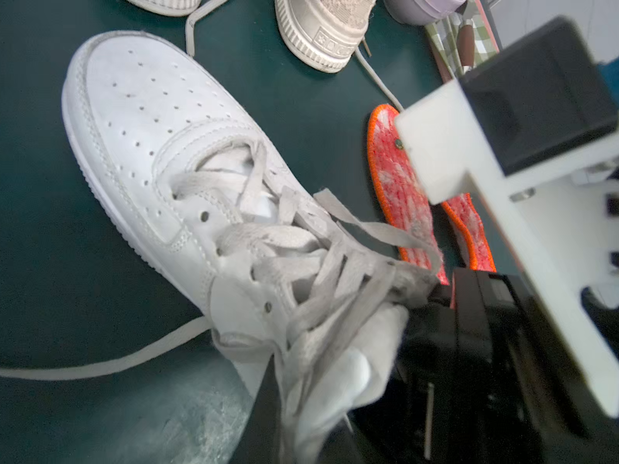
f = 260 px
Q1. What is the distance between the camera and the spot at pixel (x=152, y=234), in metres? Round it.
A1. Around 0.11 meters.

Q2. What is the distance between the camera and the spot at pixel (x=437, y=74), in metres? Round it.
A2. Around 0.38 meters.

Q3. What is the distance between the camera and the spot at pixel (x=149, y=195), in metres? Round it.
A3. Around 0.11 meters.

